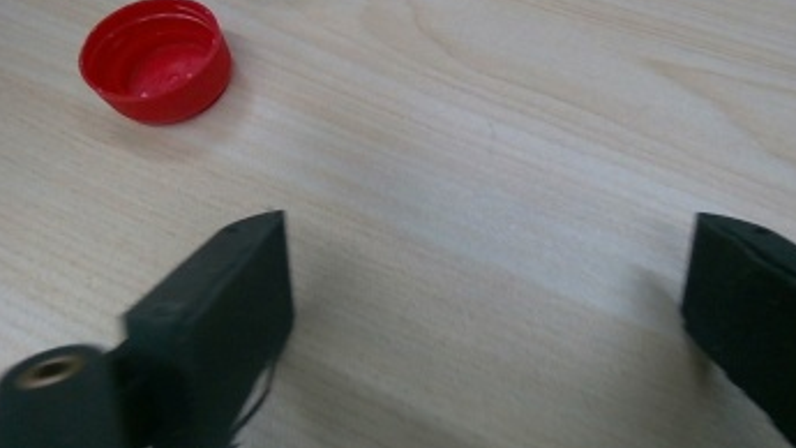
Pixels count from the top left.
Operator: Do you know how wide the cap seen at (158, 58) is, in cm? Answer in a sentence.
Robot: From the image, the width of the cap seen at (158, 58) is estimated at 3.3 centimetres.
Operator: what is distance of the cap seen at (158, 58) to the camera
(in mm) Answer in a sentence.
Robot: In camera coordinates, the cap seen at (158, 58) has a depth of 129 millimetres.
